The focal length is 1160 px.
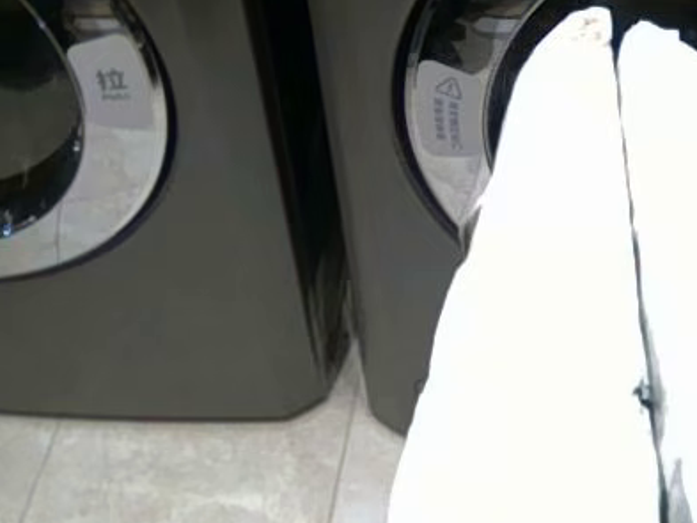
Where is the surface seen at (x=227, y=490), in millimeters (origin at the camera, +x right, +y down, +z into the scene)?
(-127, 247, 1345)

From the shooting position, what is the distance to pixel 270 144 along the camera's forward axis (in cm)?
102.0

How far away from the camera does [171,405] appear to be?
135.2 cm

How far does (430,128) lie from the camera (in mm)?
899

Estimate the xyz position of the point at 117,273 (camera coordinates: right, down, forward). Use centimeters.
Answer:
(-21.3, 0.8, 114.5)

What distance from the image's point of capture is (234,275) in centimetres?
113.7

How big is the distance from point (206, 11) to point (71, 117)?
17.2 centimetres

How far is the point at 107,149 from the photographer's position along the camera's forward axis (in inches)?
39.06

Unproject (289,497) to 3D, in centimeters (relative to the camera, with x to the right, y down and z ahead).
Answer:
(-6.0, 25.3, 133.0)

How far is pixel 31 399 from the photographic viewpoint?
137.7 centimetres

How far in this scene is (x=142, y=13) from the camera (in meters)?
0.870

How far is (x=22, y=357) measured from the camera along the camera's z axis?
1293mm

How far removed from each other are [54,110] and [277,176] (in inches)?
7.83

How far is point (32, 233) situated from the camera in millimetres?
1088
